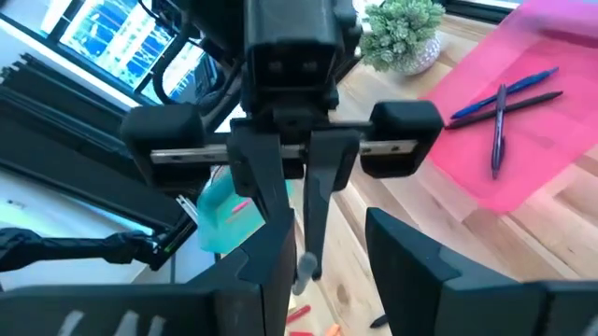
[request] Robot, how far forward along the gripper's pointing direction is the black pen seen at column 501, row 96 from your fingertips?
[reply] 13.3 inches
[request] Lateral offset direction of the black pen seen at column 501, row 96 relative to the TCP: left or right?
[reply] Right
